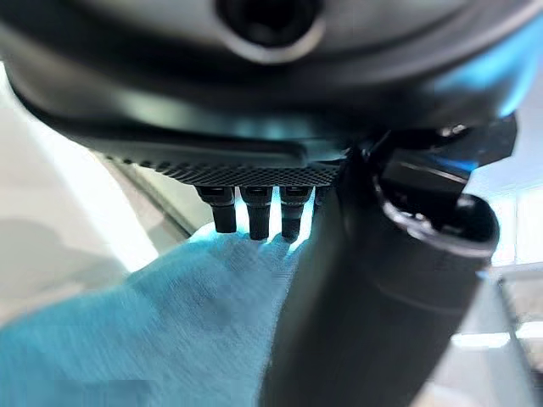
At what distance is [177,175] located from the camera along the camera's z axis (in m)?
0.08

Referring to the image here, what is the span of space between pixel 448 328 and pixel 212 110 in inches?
3.09

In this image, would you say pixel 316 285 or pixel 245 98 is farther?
pixel 316 285

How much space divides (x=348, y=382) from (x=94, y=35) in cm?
9.9

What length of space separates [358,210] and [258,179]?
39mm

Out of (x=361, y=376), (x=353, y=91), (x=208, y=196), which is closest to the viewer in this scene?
(x=353, y=91)

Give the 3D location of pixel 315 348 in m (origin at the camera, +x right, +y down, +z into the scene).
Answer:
(0.009, 0.039, 0.075)

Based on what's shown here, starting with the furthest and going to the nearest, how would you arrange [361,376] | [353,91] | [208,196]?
[208,196] > [361,376] > [353,91]

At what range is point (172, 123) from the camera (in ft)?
0.19

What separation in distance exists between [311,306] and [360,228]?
0.03m

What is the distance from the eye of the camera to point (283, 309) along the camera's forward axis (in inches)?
3.46

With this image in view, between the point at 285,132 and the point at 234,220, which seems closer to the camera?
the point at 285,132

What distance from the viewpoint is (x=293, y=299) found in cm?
8.3

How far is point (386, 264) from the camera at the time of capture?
62mm

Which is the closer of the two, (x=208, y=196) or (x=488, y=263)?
(x=488, y=263)

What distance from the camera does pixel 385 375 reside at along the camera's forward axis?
71 millimetres

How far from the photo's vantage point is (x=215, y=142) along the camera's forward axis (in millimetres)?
63

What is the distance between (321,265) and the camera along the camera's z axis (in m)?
0.07

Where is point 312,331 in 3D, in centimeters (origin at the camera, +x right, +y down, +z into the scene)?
(0.9, 3.4, 7.5)

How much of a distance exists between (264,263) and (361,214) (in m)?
0.09

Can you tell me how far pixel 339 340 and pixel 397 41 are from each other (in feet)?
0.23

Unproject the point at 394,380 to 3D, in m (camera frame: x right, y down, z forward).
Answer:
(0.031, 0.046, 0.072)

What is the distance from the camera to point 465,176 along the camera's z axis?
6.3 centimetres
